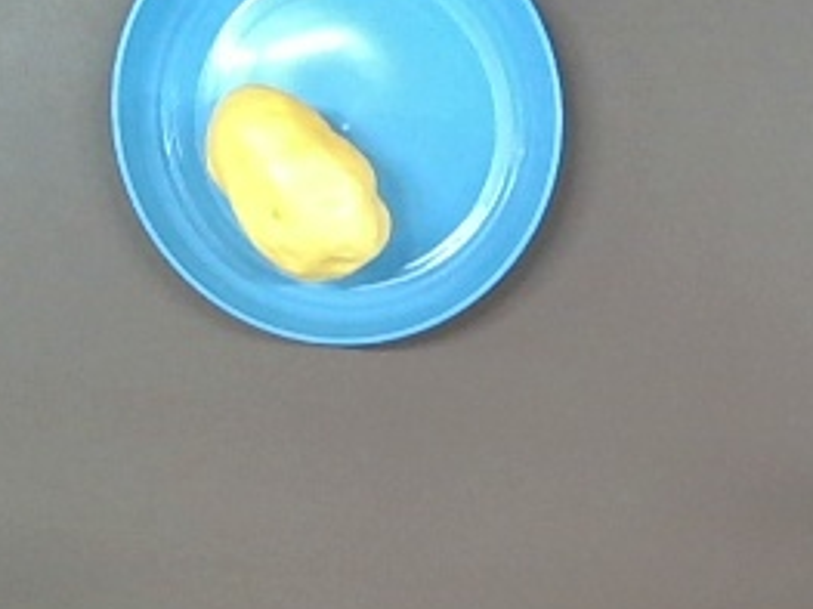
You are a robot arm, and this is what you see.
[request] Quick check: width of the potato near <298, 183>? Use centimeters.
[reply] About 5.7 centimeters.
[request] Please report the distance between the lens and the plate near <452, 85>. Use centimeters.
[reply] About 54.3 centimeters.
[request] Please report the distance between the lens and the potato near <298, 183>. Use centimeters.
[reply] About 50.6 centimeters.
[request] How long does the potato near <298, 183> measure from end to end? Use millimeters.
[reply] About 91 millimeters.
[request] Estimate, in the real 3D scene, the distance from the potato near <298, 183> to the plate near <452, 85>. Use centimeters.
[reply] About 9.0 centimeters.
